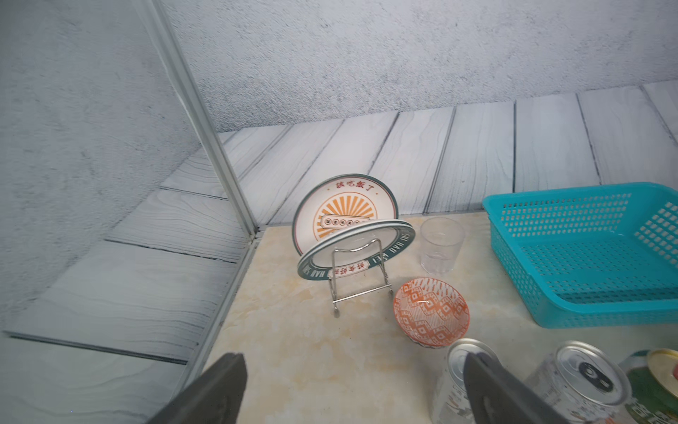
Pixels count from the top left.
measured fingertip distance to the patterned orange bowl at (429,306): 37 cm
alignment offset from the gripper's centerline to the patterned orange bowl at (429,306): 15 cm to the right; 22 cm down
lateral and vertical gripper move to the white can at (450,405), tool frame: 11 cm to the right; 18 cm down
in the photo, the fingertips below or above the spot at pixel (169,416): above
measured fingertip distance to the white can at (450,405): 22 cm
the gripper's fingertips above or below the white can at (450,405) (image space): above
